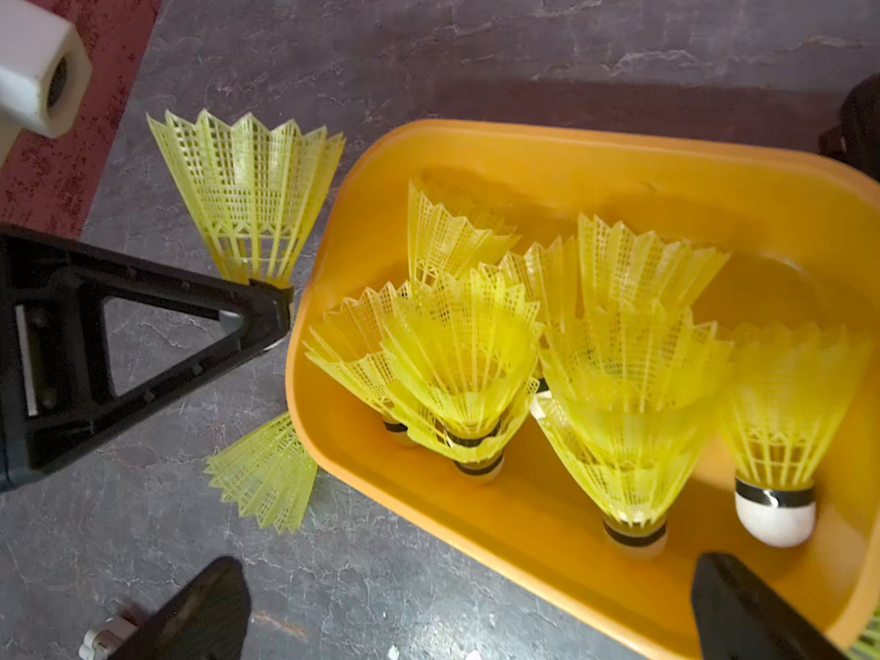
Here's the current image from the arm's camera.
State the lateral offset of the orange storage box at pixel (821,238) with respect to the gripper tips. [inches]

Roughly 5.2 in right for the orange storage box at pixel (821,238).

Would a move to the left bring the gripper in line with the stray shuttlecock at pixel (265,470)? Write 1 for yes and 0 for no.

1

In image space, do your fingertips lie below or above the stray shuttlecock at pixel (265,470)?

The fingertips appear below the stray shuttlecock at pixel (265,470) in the photo.

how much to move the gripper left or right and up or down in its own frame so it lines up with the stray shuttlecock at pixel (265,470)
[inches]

The alignment correction needed for the stray shuttlecock at pixel (265,470) in the gripper frame is 4.5 in left and 4.4 in down.

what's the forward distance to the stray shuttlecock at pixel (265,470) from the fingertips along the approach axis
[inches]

The stray shuttlecock at pixel (265,470) is 5.7 in ahead.

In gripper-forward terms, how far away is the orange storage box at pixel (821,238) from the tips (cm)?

11.5 cm.

